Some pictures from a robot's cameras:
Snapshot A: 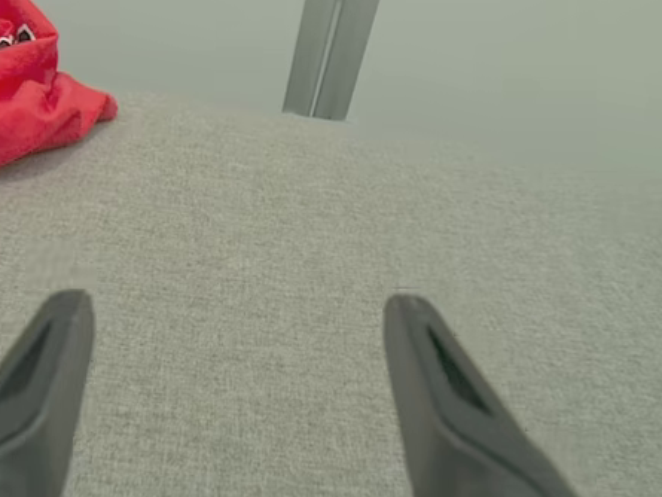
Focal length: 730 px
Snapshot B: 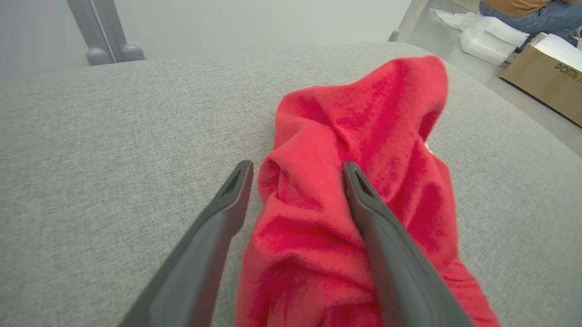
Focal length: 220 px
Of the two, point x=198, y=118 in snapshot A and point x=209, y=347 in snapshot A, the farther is point x=198, y=118 in snapshot A.
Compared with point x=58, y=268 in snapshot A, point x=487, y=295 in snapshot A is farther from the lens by 6cm.
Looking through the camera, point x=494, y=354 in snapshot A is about 30cm away.
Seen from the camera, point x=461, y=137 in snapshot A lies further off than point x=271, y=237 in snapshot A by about 55cm.
